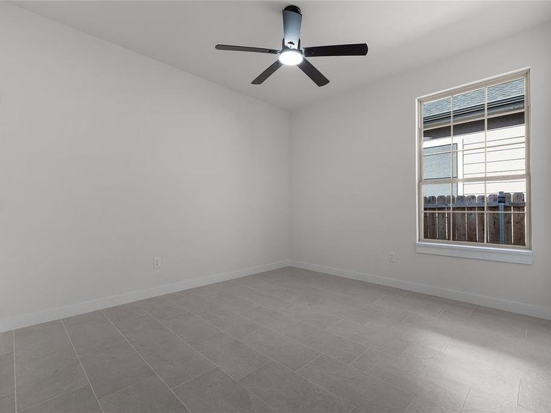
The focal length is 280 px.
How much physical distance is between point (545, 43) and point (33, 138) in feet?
16.5

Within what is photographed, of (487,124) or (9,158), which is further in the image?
(487,124)

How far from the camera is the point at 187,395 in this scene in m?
1.69

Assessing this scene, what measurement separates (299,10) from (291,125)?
2.83 meters

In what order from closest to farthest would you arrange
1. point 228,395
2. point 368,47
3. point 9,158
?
1. point 228,395
2. point 9,158
3. point 368,47

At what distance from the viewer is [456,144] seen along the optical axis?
3.54m

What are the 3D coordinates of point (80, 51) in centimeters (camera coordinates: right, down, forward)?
(-203, -161, 302)

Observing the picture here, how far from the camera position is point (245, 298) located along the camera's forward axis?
3.45 m

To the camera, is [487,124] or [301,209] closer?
[487,124]

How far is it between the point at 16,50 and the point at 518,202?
528 centimetres

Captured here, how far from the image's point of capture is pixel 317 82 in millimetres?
2950

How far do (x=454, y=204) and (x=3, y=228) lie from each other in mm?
4782

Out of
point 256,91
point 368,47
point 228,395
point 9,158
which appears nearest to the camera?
point 228,395

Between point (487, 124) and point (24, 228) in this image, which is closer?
point (24, 228)

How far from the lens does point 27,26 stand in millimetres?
2716

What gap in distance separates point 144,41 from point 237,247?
115 inches

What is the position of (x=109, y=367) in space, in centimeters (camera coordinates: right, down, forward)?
(-114, 111, 199)

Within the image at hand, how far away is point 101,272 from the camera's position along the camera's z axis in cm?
314

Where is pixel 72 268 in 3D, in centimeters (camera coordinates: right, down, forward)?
(-207, 64, 295)

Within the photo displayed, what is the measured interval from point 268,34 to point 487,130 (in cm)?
271

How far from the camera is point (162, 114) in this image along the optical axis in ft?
12.0

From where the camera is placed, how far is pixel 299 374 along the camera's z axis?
188 cm

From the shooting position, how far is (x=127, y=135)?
3.34 metres
